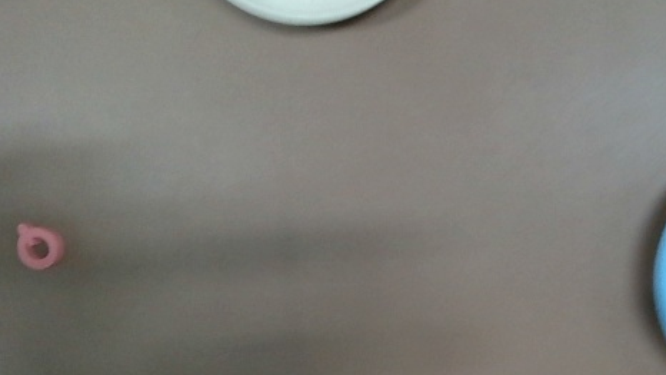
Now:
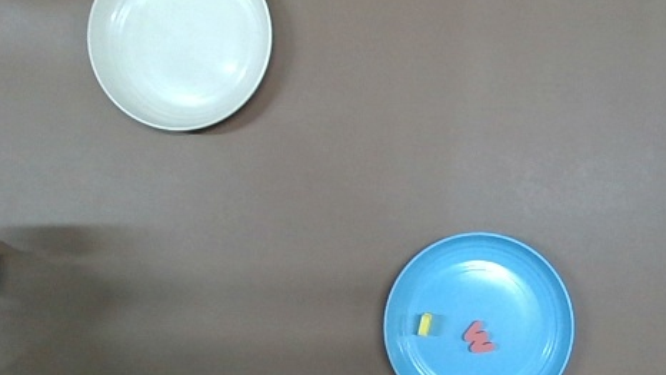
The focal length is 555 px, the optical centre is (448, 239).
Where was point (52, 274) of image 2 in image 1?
[156, 257]
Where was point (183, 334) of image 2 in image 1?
[352, 323]
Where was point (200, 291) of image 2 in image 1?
[370, 261]
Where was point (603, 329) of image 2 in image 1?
out of view
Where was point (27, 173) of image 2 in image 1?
[101, 117]
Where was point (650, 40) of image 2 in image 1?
out of view
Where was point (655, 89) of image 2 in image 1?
out of view
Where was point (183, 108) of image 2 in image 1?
out of view
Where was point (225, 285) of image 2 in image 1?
[404, 249]
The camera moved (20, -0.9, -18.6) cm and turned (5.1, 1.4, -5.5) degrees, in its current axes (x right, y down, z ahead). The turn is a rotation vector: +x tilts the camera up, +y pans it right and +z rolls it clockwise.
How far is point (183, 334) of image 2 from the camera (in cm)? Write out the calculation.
Same point in image 1: (352, 323)
Lens distortion: small
With the camera's turn undone = (352, 323) rotated by (-5.1, -1.4, 5.5) degrees = (326, 364)
Disparity in x = 326 - 183 = 143 px
Pixels from centre = 326 - 448 = -122 px
Depth = (focal length · move right - pixels from centre · move ahead) / disparity = (555 · 20 - (-122) · (-18.6)) / 143 = (11100 - 2269.2) / 143 = 8830.8 / 143 = 61.8 cm
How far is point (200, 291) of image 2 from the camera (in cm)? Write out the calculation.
Same point in image 1: (370, 261)
Lens distortion: small
With the camera's turn undone = (370, 261) rotated by (-5.1, -1.4, 5.5) degrees = (351, 303)
Disparity in x = 351 - 200 = 151 px
Pixels from centre = 351 - 448 = -97 px
Depth = (focal length · move right - pixels from centre · move ahead) / disparity = (555 · 20 - (-97) · (-18.6)) / 151 = (11100 - 1804.2) / 151 = 9295.8 / 151 = 61.6 cm
